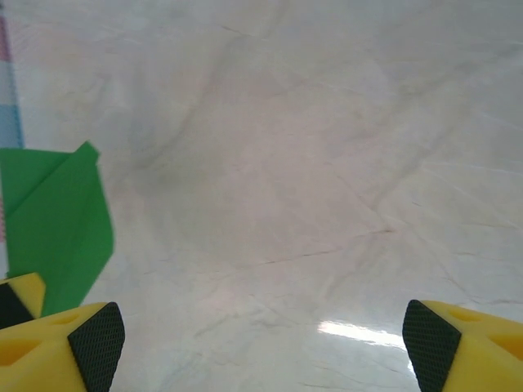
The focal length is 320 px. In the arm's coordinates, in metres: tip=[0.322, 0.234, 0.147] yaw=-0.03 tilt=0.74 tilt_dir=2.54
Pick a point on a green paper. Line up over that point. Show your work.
Green paper: pixel (59, 230)
Spot straight below the gripper: (394, 238)
Offset right in the image ~ -0.249 m
Offset up in the image ~ -0.007 m (as if seen from straight overhead; perspective puts the point's pixel above the landing spot)
Image right, in the arm's axes = (cos(yaw), sin(yaw)) = (cos(-0.03), sin(-0.03)) = (1.000, -0.030)
Image up, in the arm's axes = (-sin(yaw), cos(yaw)) = (0.030, 1.000)
Move = offset right * image right + offset up * image up = -0.249 * (1.000, -0.030) + (-0.007) * (0.030, 1.000) = (-0.249, 0.000) m
Target = tip + move = (0.322, 0.234) + (-0.249, 0.000) = (0.073, 0.234) m
Distance to move = sqrt((-0.249)**2 + 0.000**2) = 0.249 m
Lined up to begin with (within 0.02 m)? 0.249 >= 0.02, so no
